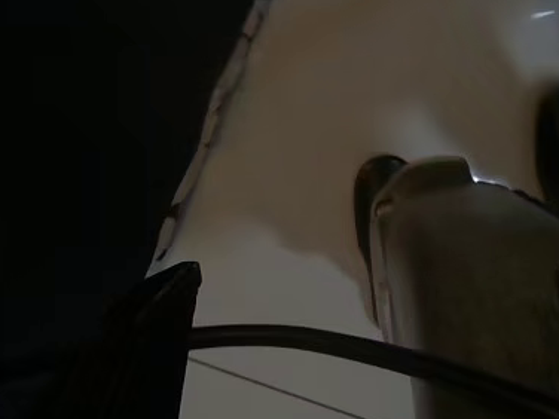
How much distance separates the camera from the point at <537, 167>?
57.2 centimeters
What distance is the point at <339, 156> from the camera at?
56.8 centimeters
Estimate how far from the lens the point at <324, 213> is.
57.6 centimeters
In this picture, how far from the camera is the point at <403, 88>?
56.1 centimeters
Determine whether the point at <243, 397> is positioned at a distance of less than 28 centimeters from the camera. Write 1 for yes and 0 for no.
0
Of the point at <531, 412> and the point at <222, 189>, is the latter farther from the camera? Write 1 for yes and 0 for no.
1
